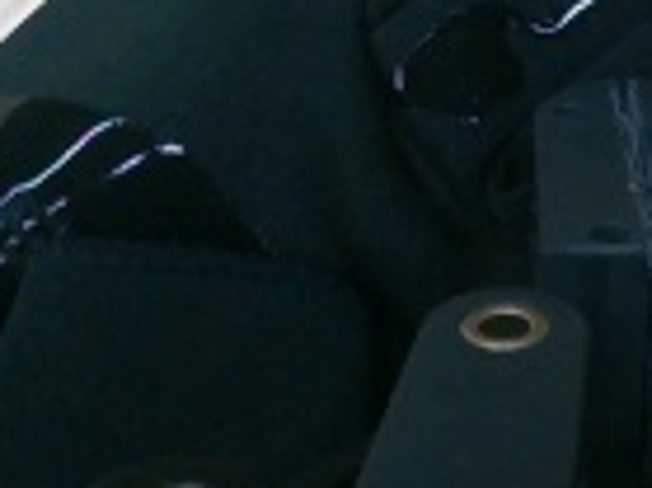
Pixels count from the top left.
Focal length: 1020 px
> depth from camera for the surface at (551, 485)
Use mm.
roughly 60 mm
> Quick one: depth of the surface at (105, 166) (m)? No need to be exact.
roughly 0.11 m
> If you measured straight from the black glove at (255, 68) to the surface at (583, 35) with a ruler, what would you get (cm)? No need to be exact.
roughly 3 cm
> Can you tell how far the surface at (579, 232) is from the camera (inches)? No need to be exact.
roughly 3 in
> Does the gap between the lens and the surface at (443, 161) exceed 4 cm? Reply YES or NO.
YES
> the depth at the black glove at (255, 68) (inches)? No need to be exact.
roughly 4 in
